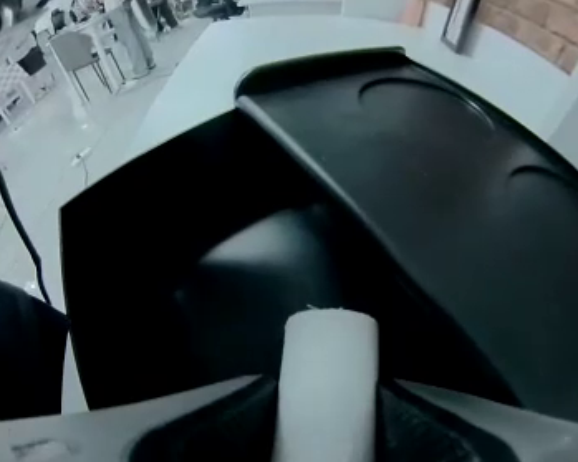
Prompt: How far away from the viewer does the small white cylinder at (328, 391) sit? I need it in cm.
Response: 8.0cm.

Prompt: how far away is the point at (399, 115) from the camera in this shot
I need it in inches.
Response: 4.7in.

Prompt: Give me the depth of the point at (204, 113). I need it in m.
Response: 0.267m.

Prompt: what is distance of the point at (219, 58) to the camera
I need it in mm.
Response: 382mm.

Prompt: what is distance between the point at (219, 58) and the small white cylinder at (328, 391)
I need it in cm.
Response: 47.7cm.

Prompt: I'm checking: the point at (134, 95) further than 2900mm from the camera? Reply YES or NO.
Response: NO.

